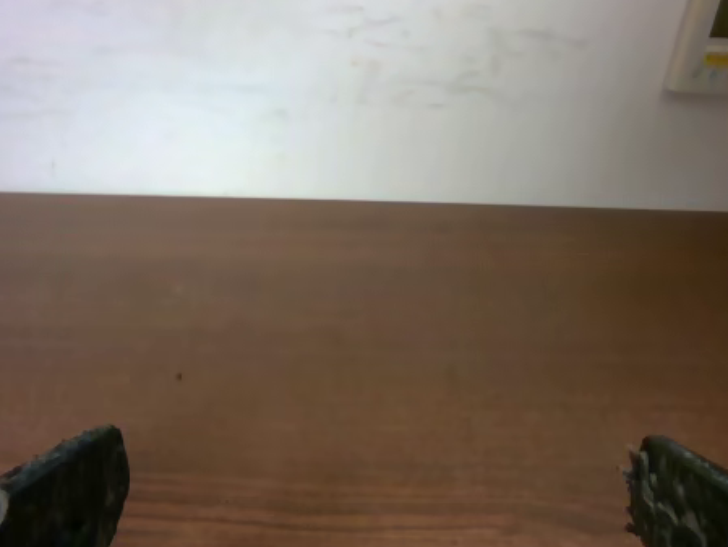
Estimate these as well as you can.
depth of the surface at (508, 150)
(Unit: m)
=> The camera is 0.596 m from the surface at (508, 150).
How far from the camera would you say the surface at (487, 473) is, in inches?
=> 11.7 in, roughly.
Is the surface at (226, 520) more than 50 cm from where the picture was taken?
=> No
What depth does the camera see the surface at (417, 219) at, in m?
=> About 0.584 m.
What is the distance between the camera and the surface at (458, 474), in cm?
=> The camera is 29.5 cm from the surface at (458, 474).
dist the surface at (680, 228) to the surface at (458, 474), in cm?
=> Roughly 45.4 cm in a straight line.
